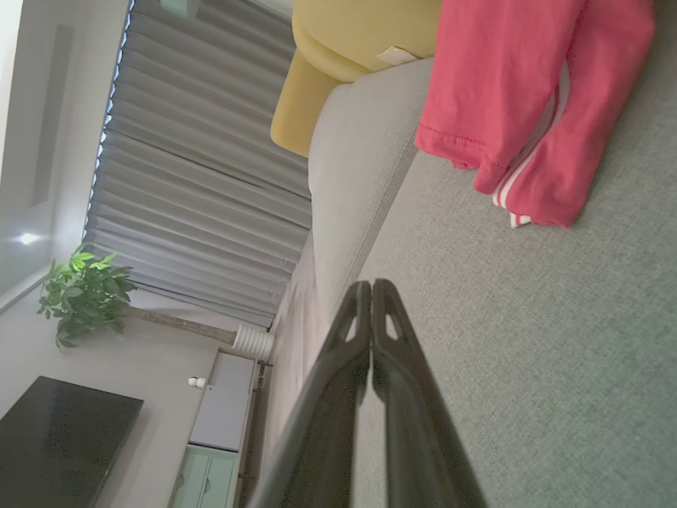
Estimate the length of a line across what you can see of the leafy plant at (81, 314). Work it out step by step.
Physical size ≈ 77.6 cm
Endpoints: (73, 347), (97, 256)
Size in pixels = sqrt((97 - 73)^2 + (347 - 256)^2) = 94 px
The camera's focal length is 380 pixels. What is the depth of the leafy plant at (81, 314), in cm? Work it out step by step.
Distance from the camera = focal length * physical size / size in pixels = 380 * 77.6 / 94 = 313.7 cm
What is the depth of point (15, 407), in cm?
222.4
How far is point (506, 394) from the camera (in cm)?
18.0
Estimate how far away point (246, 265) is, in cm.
407.6
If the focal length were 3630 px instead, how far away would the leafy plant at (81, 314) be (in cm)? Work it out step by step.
Distance from the camera = focal length * physical size / size in pixels = 3630 * 77.6 / 94 = 2996.7 cm
